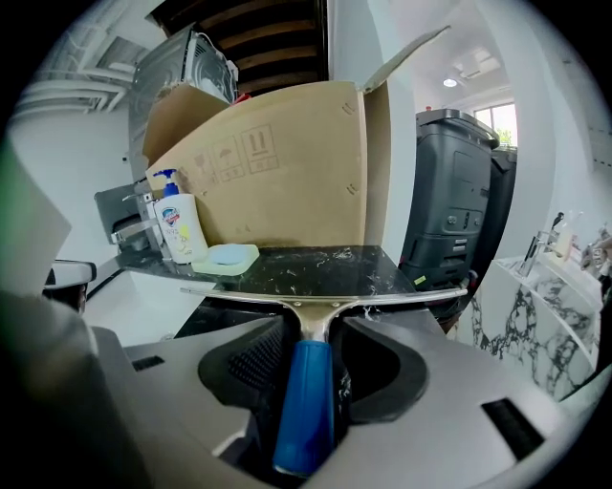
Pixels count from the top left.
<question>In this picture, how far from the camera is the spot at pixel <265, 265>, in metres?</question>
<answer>0.253 metres</answer>
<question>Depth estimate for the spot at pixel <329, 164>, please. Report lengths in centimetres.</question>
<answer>21.9 centimetres</answer>
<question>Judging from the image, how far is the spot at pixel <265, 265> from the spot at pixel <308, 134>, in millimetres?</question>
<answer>231 millimetres</answer>
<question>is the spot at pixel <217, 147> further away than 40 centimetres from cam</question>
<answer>no</answer>
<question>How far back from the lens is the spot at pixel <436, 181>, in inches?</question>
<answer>19.8 inches</answer>
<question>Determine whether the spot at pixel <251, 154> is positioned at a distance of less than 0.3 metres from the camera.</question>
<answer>yes</answer>
